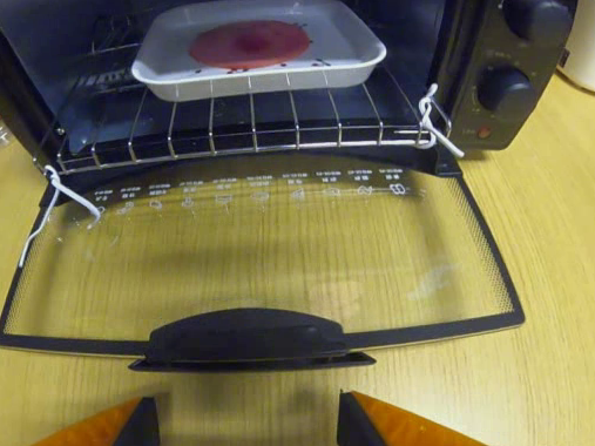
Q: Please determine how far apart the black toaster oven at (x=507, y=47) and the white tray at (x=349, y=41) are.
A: Looks like 3.9 in.
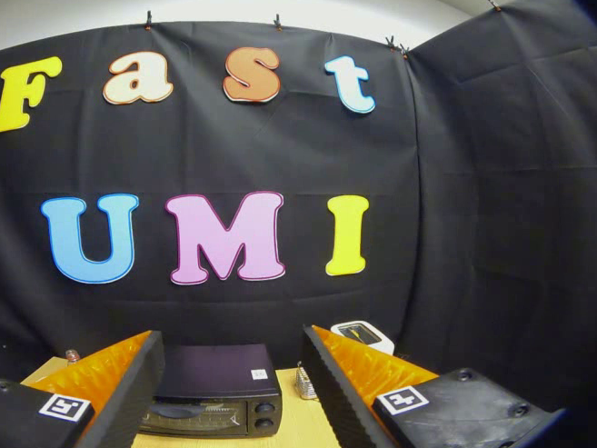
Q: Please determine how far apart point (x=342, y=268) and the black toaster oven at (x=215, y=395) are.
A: Looks like 27.4 in.
